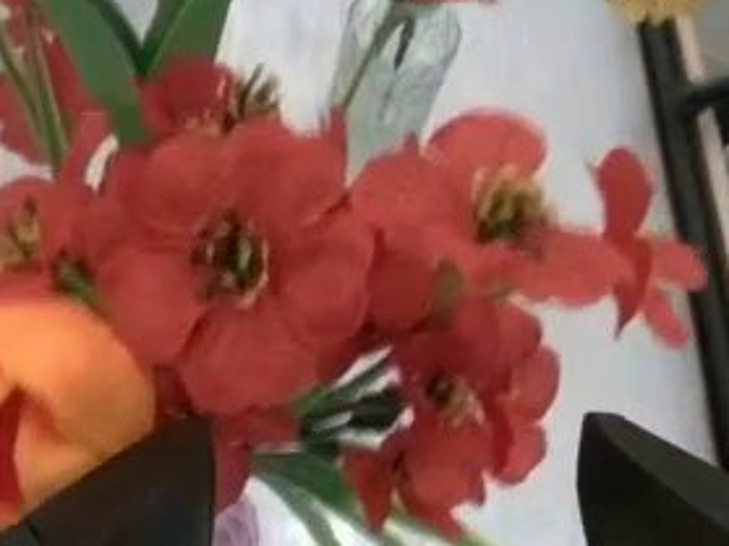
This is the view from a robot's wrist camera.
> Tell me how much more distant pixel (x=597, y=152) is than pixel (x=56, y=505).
Along the optical axis, pixel (x=597, y=152) lies beyond pixel (x=56, y=505) by 0.492 metres.
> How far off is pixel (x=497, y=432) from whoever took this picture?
The estimated depth of pixel (x=497, y=432) from the camera is 0.151 metres.
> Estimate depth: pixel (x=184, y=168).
From the lens, pixel (x=184, y=168) is about 0.113 metres away.
